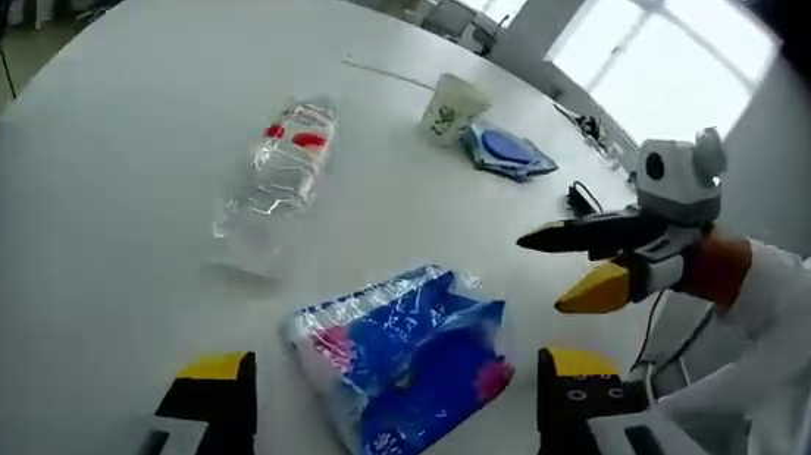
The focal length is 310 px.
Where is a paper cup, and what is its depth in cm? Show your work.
Pixel: (454, 109)
Endpoints: (430, 98), (468, 124)
Apparent span = sqrt((468 - 430)**2 + (124 - 98)**2) = 46 px
True span ~ 5.7 cm
Distance from the camera = focal length * true span / apparent span = 310 * 5.7 / 46 = 38.4 cm
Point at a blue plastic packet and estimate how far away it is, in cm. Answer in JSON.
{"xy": [400, 366], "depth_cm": 16.0}
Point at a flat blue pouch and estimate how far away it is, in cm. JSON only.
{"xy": [510, 150], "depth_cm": 47.1}
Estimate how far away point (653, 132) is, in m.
1.712
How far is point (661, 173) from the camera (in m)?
0.177
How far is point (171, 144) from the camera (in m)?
0.198
